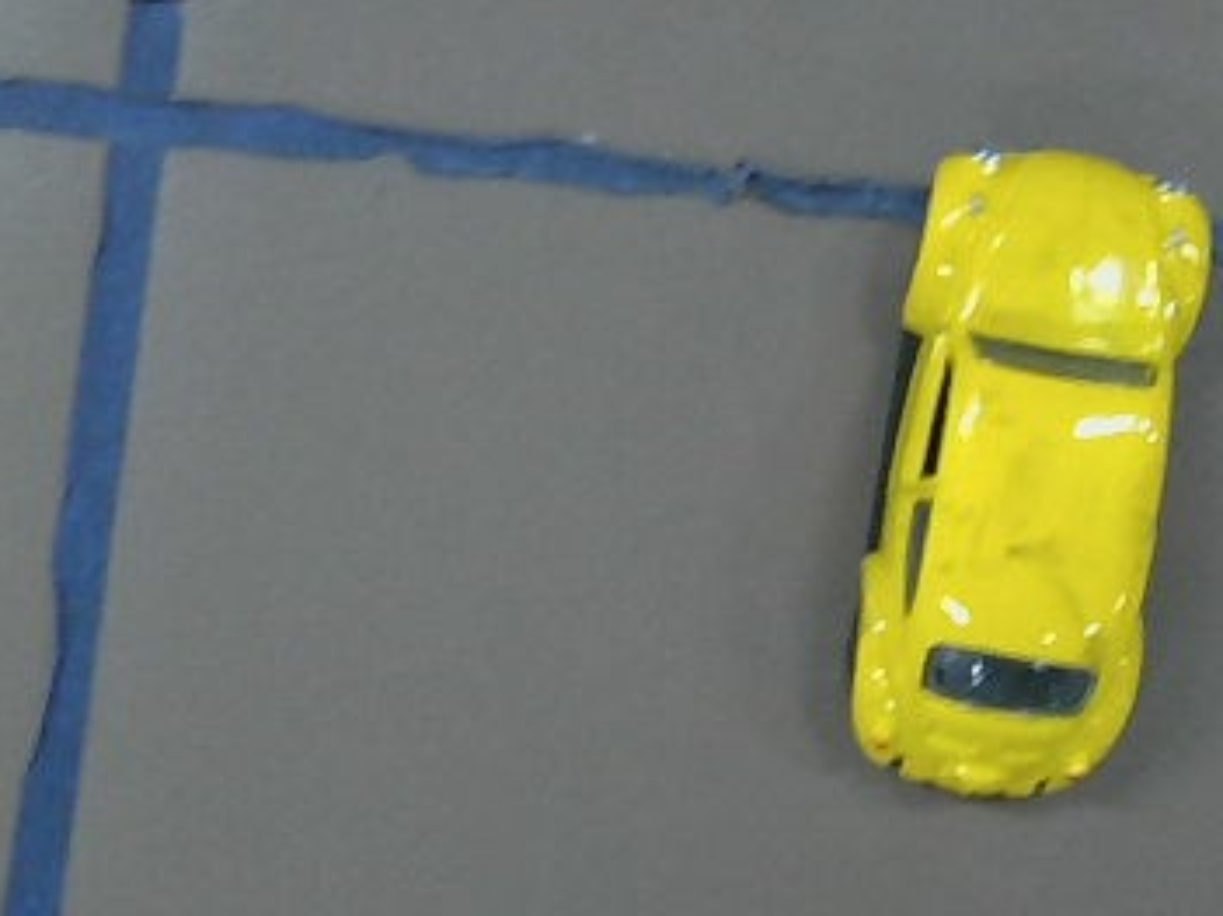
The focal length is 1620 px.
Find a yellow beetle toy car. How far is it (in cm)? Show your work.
Pixel: (1064, 262)
Endpoints: (970, 791), (1079, 156)
Size in pixels = √((1079 - 970)² + (791 - 156)²) = 644 px
Real size ≈ 10.6 cm
Depth = focal length · real size / size in pixels = 1620 · 10.6 / 644 = 26.7 cm
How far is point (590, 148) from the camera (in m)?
0.289
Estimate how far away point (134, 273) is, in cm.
28.7
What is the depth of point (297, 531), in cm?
28.6
